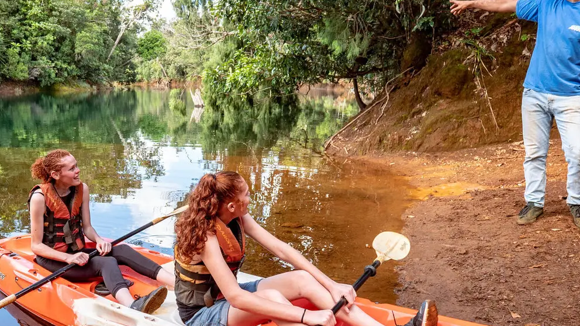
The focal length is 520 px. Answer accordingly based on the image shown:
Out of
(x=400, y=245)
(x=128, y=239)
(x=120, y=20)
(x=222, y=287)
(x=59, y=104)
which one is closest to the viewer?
(x=222, y=287)

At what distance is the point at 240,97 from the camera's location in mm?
12661

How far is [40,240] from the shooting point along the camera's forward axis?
3.69 m

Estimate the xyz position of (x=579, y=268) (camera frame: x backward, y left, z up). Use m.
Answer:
(-3.88, -1.89, -0.72)

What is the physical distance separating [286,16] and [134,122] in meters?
9.24

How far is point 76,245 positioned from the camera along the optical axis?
3.86 metres

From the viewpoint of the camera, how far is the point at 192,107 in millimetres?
26496

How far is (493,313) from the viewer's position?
355 centimetres

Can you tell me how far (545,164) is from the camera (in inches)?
180

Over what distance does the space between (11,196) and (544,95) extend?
657 centimetres

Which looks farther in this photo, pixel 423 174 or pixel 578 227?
pixel 423 174

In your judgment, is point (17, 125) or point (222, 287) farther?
point (17, 125)

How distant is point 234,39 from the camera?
1350cm

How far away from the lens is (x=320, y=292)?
2.89m

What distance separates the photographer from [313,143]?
483 inches

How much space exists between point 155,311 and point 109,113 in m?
19.9

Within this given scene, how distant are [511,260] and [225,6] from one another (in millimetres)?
8089

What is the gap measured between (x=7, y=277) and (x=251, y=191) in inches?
157

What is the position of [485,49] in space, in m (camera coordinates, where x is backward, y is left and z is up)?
(-8.84, -2.94, 1.75)

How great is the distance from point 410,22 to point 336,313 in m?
7.71

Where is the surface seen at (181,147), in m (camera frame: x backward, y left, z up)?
(-11.83, 2.56, 0.36)

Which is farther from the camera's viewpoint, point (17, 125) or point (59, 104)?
point (59, 104)

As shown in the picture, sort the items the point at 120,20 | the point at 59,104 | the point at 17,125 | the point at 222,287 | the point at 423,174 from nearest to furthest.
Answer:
the point at 222,287 < the point at 423,174 < the point at 17,125 < the point at 59,104 < the point at 120,20
